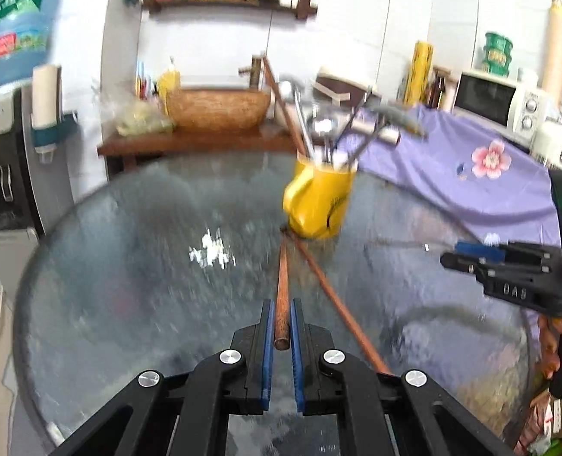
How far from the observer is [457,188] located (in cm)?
71.2

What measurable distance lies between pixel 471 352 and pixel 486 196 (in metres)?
0.659

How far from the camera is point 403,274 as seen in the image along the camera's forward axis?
323 mm

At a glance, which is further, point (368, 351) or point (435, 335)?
point (435, 335)

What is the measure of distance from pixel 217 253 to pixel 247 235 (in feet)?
0.181

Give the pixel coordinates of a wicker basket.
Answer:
(215, 108)

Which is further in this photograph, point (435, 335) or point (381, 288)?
point (381, 288)

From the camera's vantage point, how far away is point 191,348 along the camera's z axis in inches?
7.92

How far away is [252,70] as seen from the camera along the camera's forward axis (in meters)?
0.955

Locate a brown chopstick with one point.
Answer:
[283,274]

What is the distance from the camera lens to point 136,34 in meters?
0.772

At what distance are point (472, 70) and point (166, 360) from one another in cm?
135.9

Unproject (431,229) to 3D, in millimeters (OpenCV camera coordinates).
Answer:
(286, 0, 447)

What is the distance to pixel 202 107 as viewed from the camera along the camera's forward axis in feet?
2.373

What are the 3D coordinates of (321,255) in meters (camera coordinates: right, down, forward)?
(0.052, 0.036, 0.337)

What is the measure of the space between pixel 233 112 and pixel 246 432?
803 mm

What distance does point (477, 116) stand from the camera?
0.806 metres

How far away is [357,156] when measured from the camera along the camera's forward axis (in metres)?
0.305

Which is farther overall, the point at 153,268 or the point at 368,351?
the point at 153,268
